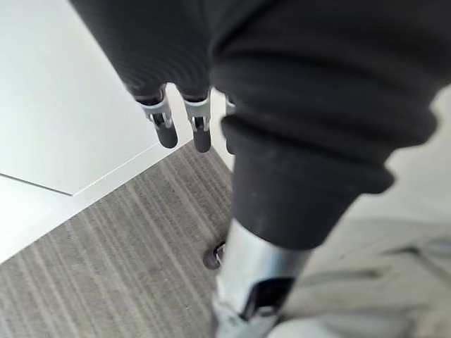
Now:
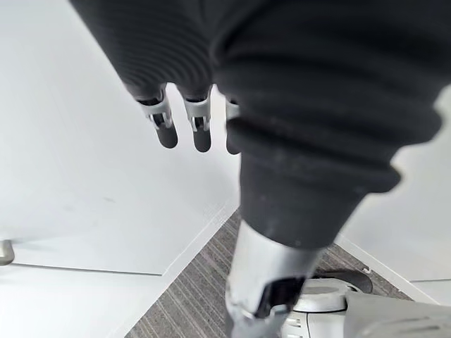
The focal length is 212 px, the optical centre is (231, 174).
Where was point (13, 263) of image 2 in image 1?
out of view
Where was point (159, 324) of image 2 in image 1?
[64, 245]
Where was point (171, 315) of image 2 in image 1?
[79, 238]
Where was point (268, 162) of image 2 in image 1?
on the gripper
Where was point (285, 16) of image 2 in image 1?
on the gripper
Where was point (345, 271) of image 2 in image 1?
hidden
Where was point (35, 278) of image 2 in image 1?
out of view
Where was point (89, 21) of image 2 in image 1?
on the gripper
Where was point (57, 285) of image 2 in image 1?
out of view
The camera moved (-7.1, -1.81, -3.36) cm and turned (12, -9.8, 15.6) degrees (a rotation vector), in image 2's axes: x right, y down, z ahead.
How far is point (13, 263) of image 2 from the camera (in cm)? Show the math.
In image 1: out of view, so can't triangulate
Depth by eye ≈ 28.0 cm
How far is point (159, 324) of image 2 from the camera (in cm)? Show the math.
In image 1: (64, 245)
Lens distortion: small
With the camera's turn undone = (64, 245) rotated by (-12, 9.8, -15.6) degrees = (131, 327)
Parallax in x = 131 − 159 = -28 px
Pixels from centre = 131 − 231 = -100 px
Depth = (focal length × move right − pixels from centre × move ahead) / parallax = (212 × (-7.1) − (-100) × (-3.36)) / (-28) = (-1505.2 − 336) / (-28) = -1841.2 / (-28) = 65.8 cm
